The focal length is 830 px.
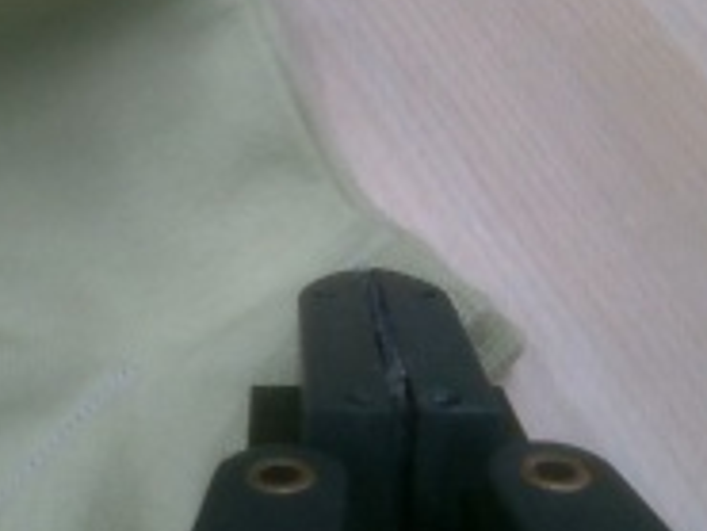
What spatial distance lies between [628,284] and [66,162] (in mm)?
89

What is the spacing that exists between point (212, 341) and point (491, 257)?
0.047 m

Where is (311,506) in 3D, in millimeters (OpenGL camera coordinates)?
(-3, -19, -64)

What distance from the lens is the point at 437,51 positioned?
148 millimetres

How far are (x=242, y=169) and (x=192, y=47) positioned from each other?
0.096 ft

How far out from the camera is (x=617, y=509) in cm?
6.4

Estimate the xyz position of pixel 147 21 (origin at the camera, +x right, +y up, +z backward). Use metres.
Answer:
(-0.037, 0.044, -0.147)

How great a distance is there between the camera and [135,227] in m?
0.121

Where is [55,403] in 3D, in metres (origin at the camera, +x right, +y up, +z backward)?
(-0.038, -0.017, -0.102)

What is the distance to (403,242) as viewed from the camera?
12.7cm

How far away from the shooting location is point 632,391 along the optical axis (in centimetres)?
12.3

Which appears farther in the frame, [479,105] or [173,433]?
[479,105]

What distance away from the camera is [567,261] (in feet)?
0.432

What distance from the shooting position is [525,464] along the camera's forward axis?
69 mm

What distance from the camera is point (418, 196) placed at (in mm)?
136

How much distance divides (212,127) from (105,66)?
24 mm

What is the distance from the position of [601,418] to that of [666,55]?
0.219 feet

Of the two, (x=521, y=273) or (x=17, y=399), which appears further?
(x=521, y=273)

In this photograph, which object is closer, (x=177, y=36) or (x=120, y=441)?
(x=120, y=441)

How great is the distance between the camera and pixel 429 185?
137mm
